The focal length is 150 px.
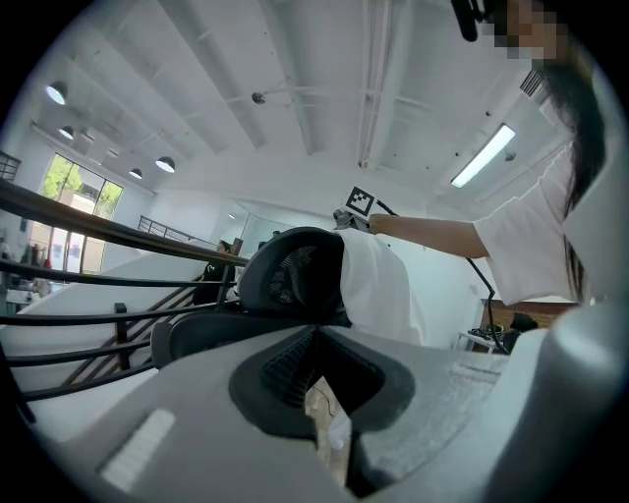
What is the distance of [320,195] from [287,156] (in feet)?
4.54

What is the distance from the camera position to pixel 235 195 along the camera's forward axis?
10.566 ft

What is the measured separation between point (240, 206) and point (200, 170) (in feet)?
5.79

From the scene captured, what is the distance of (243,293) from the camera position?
0.727ft

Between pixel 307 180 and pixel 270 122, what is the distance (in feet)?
4.86

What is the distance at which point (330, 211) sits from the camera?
9.008 feet

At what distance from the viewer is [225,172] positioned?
11.116 ft

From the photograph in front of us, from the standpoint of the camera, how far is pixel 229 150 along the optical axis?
344.1 cm

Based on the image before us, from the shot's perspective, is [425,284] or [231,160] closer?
[425,284]

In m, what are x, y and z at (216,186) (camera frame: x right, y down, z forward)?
(-2.685, -1.796, 3.384)

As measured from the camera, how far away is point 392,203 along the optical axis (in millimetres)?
2564

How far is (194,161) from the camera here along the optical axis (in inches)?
148.36

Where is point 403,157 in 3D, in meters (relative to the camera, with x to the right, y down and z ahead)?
(1.609, -1.748, 2.228)

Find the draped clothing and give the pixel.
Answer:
(379, 285)

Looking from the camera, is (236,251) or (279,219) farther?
(279,219)

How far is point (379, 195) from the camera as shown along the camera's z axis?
2.63m

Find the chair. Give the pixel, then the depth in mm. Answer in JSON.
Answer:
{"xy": [285, 270], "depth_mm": 250}

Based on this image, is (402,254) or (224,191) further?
(224,191)

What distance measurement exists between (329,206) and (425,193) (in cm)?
197.9
